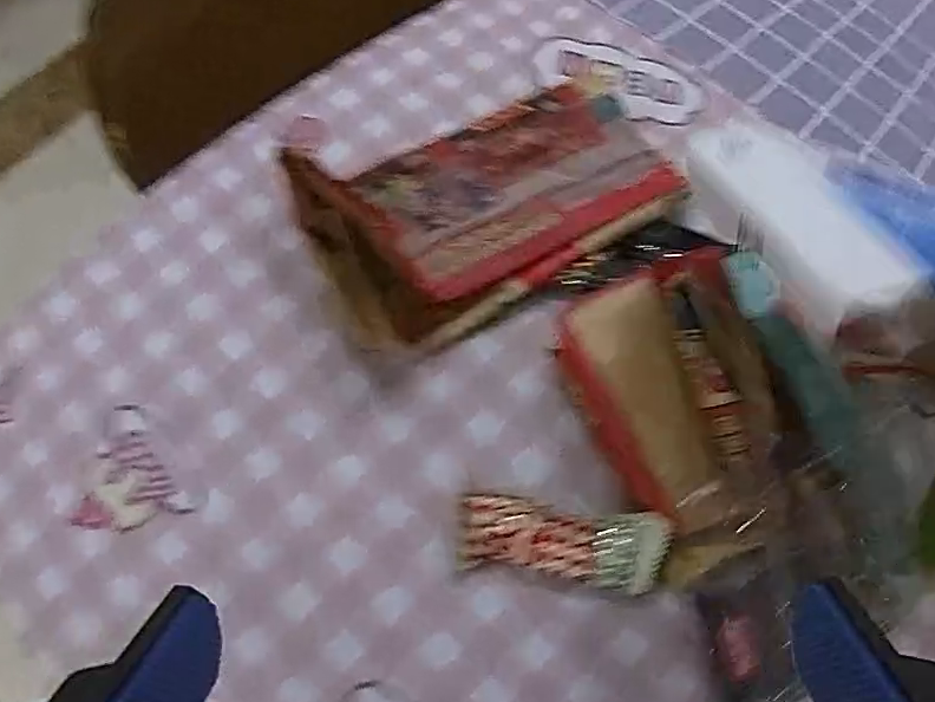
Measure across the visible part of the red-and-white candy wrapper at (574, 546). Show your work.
True size ≈ 7.6 cm
Endpoints: (457, 530), (666, 559)
Size in pixels = √((666 − 457)² + (559 − 530)²) = 211 px
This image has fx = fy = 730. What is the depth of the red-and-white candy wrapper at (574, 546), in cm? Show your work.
Depth = focal length × true size / size in pixels = 730 × 7.6 / 211 = 26.3 cm
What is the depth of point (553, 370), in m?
0.294
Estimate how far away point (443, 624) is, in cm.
25.0
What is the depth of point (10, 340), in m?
0.272
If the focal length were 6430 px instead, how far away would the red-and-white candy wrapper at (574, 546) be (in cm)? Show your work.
Depth = focal length × true size / size in pixels = 6430 × 7.6 / 211 = 231.6 cm
